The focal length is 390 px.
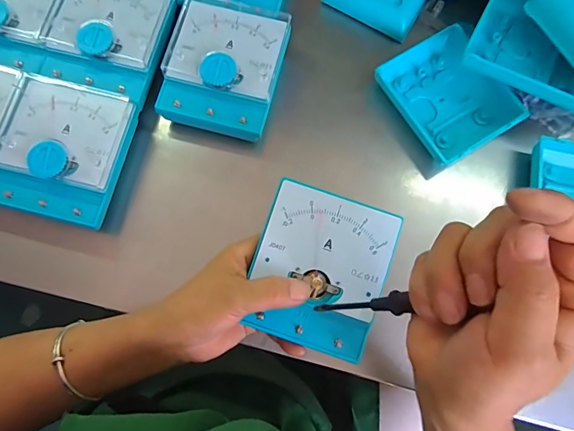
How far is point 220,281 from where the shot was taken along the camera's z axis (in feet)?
0.89

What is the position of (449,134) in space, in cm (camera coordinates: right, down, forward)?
(15.3, -7.7, 37.5)

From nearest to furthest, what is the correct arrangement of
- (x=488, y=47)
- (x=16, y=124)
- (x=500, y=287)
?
(x=500, y=287) → (x=16, y=124) → (x=488, y=47)

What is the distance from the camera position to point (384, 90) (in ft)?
1.24

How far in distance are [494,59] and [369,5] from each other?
127mm

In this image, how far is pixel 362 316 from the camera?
28.5 cm

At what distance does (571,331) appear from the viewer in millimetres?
174

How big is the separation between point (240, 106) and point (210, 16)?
0.303 ft

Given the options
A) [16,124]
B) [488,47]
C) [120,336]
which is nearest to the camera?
[120,336]

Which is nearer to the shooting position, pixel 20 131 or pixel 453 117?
pixel 20 131

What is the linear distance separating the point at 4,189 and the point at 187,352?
0.21 metres

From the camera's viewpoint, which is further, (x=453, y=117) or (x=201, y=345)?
(x=453, y=117)

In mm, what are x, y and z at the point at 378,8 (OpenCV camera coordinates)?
(89, -202, 383)

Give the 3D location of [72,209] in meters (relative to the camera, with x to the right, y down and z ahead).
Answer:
(-0.178, -0.005, 0.317)

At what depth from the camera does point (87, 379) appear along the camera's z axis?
0.27m

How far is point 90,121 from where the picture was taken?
0.33m

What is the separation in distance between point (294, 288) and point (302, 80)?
21.6 centimetres

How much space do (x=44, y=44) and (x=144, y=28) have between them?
9.0 centimetres

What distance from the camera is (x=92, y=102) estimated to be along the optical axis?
0.33m

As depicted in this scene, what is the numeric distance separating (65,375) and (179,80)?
9.92 inches

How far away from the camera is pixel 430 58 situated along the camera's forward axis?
390 millimetres

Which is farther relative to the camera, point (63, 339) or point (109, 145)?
point (109, 145)

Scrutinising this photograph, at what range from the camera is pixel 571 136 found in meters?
0.38
